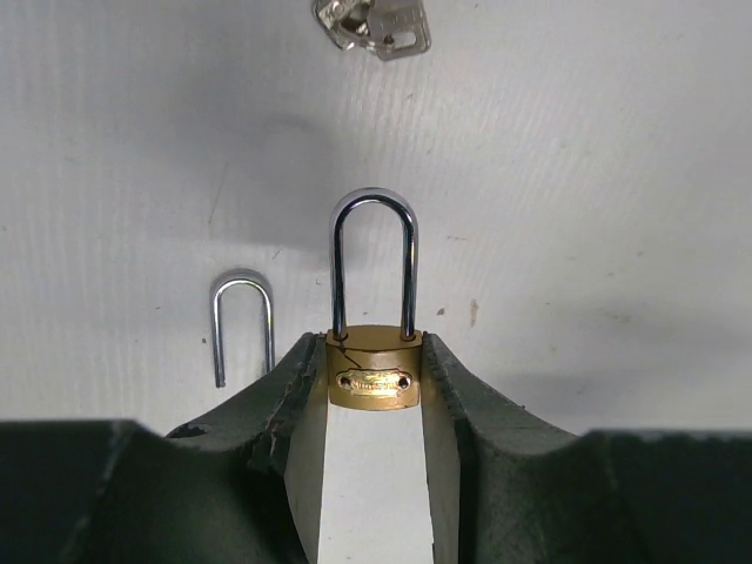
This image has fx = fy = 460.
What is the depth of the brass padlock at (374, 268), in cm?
14.4
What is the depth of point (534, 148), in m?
0.178
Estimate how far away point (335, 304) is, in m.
0.143
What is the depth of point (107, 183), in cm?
15.1
